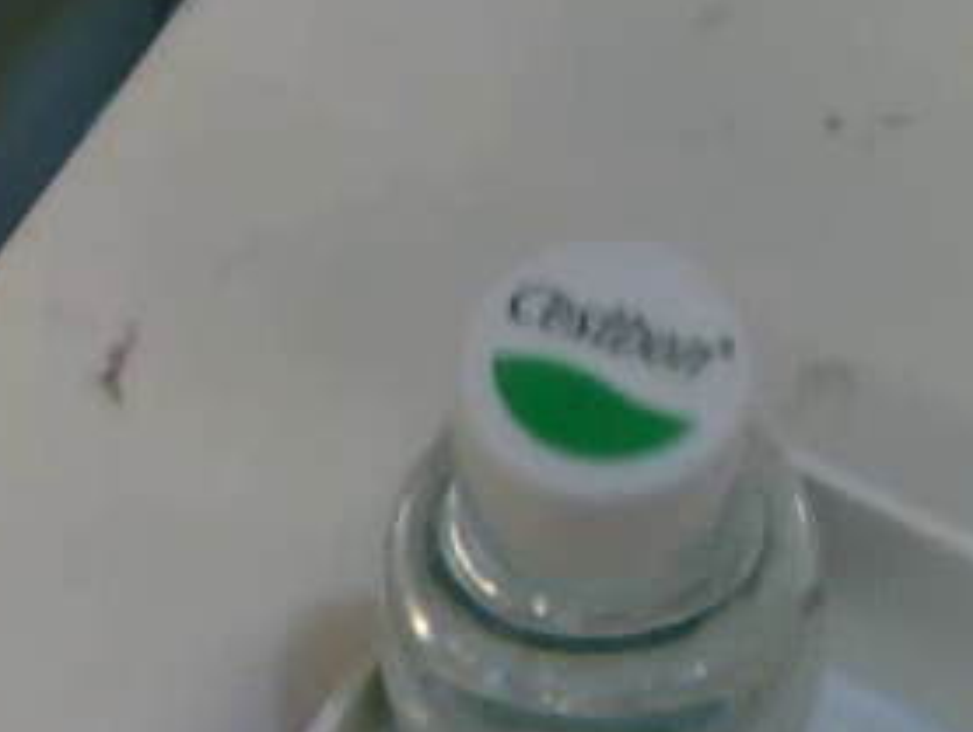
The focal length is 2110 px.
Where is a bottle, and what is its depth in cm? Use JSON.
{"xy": [603, 590], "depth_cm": 23.2}
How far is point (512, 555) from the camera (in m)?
0.232
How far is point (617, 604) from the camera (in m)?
0.236
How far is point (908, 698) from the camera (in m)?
0.383
